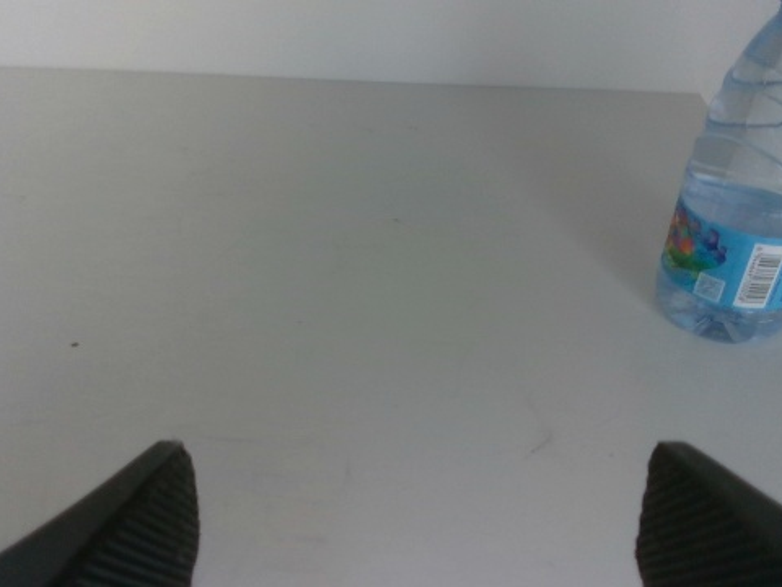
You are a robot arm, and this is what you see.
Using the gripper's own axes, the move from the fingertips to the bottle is 14.9 centimeters right, 2.4 centimeters up and 19.7 centimeters forward.
